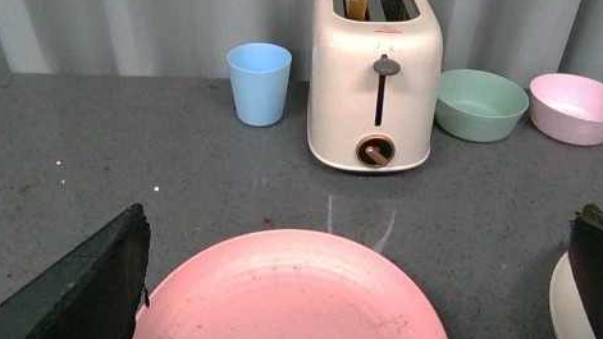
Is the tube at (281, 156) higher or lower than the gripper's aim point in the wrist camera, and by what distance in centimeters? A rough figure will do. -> Not in frame
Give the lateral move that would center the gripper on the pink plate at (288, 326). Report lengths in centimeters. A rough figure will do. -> Left: 3 cm
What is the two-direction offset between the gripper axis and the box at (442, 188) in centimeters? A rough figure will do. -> Not visible
